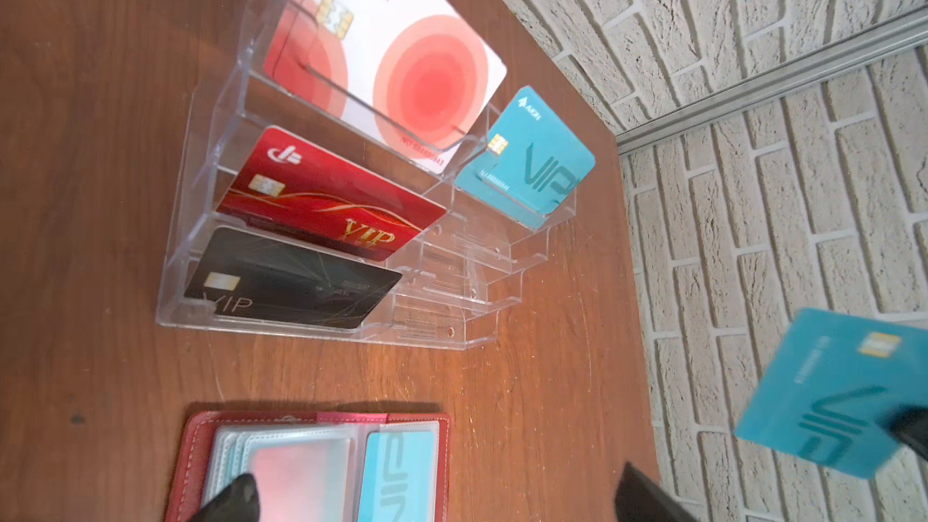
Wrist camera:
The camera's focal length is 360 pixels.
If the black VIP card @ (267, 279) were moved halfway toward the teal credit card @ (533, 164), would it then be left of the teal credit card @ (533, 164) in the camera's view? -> Yes
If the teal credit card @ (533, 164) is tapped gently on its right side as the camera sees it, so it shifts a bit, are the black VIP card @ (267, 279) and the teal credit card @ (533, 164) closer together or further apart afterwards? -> Closer together
